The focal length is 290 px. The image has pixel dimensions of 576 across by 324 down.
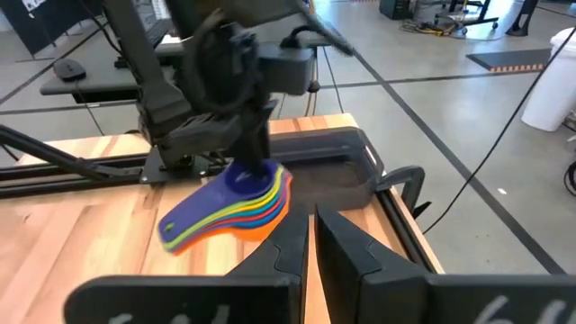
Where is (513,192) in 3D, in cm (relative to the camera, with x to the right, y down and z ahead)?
(133.3, 16.3, 168.4)

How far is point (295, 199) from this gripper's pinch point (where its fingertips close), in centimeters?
35.8

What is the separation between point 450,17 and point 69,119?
4.717 m

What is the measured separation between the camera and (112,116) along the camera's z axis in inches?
93.23

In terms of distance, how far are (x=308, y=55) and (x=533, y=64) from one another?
155.86 inches

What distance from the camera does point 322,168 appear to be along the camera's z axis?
0.581 m

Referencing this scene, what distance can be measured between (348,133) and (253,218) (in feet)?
1.219

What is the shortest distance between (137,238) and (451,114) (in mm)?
2539

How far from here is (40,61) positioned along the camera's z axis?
341.8cm

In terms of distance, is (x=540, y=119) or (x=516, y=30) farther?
(x=516, y=30)

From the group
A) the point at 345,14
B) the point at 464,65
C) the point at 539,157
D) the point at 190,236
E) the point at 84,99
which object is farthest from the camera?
the point at 345,14

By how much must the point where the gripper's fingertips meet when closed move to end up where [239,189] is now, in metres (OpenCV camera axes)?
(-0.058, 0.007, 0.192)

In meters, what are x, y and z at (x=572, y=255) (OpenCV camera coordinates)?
(1.353, 0.427, 1.361)

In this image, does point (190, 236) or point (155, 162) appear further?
point (155, 162)

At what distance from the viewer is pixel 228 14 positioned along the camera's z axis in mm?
195

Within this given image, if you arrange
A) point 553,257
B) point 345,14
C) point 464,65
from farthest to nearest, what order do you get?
point 345,14, point 464,65, point 553,257

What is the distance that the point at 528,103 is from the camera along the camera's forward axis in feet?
7.348

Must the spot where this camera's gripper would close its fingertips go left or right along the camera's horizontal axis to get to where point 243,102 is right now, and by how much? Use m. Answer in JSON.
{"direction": "left", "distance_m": 0.049}

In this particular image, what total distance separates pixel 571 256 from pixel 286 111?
191.9 centimetres

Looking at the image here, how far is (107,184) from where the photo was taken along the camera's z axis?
0.554 m

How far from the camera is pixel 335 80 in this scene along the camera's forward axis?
113.65 inches

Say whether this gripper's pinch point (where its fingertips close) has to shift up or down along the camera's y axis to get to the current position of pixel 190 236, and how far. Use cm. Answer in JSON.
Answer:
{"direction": "down", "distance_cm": 5.0}

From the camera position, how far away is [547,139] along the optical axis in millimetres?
2066

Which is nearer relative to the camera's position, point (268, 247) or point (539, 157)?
point (268, 247)

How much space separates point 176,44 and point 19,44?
4.501 meters

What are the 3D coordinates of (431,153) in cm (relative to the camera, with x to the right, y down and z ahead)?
(100.2, -7.4, 198.6)

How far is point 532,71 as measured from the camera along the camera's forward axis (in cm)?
294.0
